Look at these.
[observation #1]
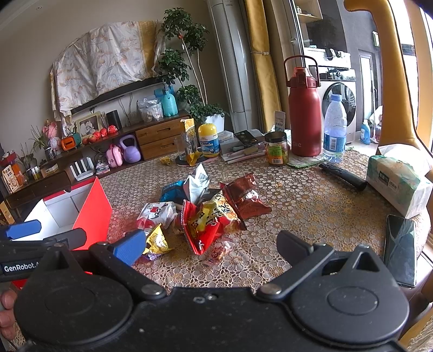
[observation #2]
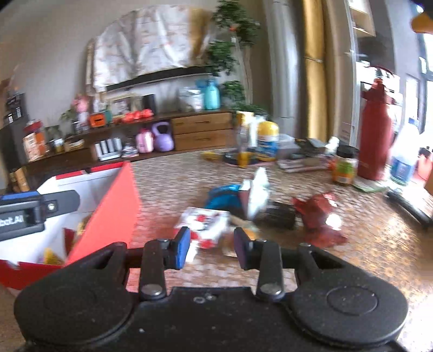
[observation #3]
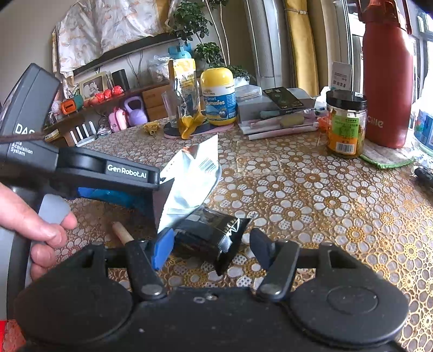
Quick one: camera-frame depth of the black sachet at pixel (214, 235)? Somewhere near 0.137 meters.
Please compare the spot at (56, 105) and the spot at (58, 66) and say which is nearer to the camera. The closer one is the spot at (58, 66).
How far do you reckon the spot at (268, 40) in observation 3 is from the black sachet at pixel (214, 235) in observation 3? Looks like 1.445 meters.
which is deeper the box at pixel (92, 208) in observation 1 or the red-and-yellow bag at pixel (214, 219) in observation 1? Probably the box.
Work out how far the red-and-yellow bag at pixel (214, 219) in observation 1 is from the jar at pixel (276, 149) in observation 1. Close to 0.295 meters.
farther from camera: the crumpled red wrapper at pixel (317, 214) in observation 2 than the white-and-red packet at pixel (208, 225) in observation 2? nope
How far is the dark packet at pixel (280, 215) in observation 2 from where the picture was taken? I'd estimate 0.308 meters.
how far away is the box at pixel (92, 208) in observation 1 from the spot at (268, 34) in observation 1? The distance is about 1.688 meters.
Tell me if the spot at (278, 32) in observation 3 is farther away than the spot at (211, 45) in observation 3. nope
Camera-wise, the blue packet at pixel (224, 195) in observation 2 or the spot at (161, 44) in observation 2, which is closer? The blue packet at pixel (224, 195) in observation 2, I think.
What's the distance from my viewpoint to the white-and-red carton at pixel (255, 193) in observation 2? Roughly 0.325 meters.
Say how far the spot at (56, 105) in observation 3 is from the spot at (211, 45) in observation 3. The distance is about 1.512 meters.
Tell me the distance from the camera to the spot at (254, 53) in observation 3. It's roughly 1.245 meters from the lens.
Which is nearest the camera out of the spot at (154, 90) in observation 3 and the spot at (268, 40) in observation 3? The closer one is the spot at (268, 40) in observation 3.
